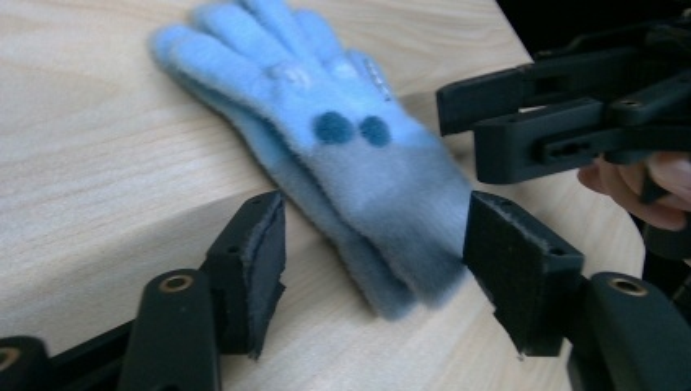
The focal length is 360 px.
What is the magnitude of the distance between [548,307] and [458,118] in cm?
11.6

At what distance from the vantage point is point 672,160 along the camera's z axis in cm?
13.8

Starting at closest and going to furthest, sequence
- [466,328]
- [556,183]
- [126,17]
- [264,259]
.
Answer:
[264,259] → [126,17] → [466,328] → [556,183]

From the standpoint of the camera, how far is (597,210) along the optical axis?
31.5 centimetres

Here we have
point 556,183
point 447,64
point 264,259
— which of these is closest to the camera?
point 264,259

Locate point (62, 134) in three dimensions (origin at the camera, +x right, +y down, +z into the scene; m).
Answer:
(-0.072, -0.016, 0.090)

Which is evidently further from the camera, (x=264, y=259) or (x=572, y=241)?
(x=572, y=241)

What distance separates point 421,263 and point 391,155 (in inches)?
1.50

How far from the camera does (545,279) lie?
6.8 cm

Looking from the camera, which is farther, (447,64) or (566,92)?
(447,64)

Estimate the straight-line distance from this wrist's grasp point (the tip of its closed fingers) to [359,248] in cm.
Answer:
1.1

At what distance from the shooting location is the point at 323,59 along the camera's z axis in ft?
0.455

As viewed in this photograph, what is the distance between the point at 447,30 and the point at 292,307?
0.250 meters

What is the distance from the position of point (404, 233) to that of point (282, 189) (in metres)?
0.044

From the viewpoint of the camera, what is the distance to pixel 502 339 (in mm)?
162

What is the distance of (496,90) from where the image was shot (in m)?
0.164

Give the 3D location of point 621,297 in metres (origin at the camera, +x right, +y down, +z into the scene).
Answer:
(0.048, 0.018, 0.061)

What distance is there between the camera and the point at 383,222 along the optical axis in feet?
0.364

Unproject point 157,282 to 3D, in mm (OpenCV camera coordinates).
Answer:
(-33, 15, 62)

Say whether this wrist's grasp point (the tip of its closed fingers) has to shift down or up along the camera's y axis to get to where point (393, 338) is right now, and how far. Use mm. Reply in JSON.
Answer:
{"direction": "down", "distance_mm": 43}

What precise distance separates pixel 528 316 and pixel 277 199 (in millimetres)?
62

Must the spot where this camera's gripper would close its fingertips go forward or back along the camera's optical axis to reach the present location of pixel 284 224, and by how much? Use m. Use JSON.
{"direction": "back", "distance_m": 0.021}

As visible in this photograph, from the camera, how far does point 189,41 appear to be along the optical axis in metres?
0.110

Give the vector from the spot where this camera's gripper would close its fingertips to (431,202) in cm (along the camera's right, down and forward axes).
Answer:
(2.0, -0.5, 0.9)

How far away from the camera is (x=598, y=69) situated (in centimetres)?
15.7

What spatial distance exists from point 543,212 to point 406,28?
0.515 feet

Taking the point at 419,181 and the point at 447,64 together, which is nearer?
the point at 419,181
